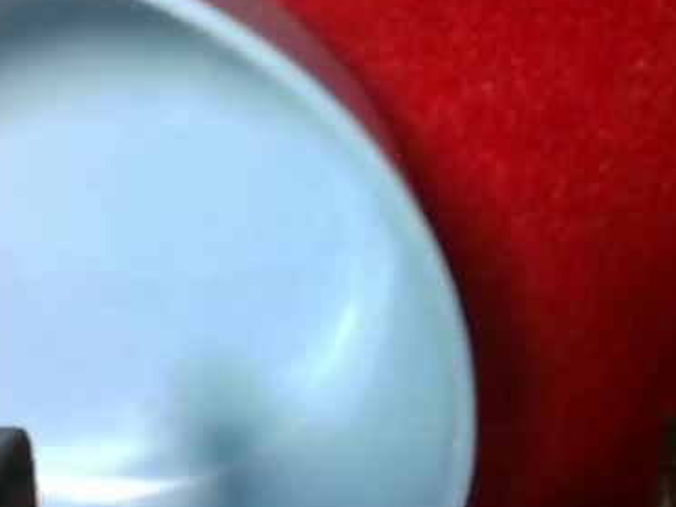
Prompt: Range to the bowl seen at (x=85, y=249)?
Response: Around 6.8 inches

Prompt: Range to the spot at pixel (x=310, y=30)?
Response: Around 6.4 inches

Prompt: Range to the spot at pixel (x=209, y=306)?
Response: Around 6.9 inches

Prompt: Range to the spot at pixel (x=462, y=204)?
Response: Around 6.8 inches

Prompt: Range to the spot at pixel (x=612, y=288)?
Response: Around 7.0 inches

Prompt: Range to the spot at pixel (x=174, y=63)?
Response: Around 6.3 inches

